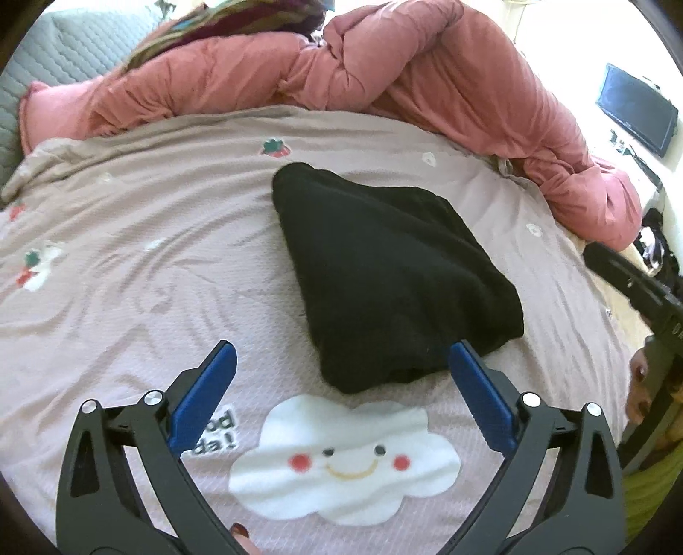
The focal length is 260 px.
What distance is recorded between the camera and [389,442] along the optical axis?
14.9 cm

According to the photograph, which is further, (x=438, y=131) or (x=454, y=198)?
(x=438, y=131)

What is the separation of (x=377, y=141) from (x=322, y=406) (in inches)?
17.98

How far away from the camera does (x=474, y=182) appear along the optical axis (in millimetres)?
431

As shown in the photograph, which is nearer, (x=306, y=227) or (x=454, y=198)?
(x=306, y=227)

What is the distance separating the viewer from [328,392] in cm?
17.1

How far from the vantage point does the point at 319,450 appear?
140 millimetres

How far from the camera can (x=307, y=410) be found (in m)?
0.159

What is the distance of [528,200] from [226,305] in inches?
23.56

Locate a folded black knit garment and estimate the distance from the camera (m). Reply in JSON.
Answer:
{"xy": [393, 273], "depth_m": 0.167}

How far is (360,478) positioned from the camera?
130mm

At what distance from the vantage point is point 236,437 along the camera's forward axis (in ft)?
0.444

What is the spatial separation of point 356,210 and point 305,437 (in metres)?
0.178

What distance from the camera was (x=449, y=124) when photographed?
0.490 metres

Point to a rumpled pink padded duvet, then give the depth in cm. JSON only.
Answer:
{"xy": [427, 73], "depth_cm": 43.3}

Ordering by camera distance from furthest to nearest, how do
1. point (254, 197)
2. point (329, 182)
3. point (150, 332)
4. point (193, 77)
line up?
point (193, 77), point (254, 197), point (329, 182), point (150, 332)

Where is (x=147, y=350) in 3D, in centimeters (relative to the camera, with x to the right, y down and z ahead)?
(-15.5, 6.3, 16.3)

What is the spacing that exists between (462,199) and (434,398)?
0.328 meters

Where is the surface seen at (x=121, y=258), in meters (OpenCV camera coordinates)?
(-0.241, -0.016, 0.213)

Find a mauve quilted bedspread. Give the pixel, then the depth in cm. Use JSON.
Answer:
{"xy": [141, 239], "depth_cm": 23.5}
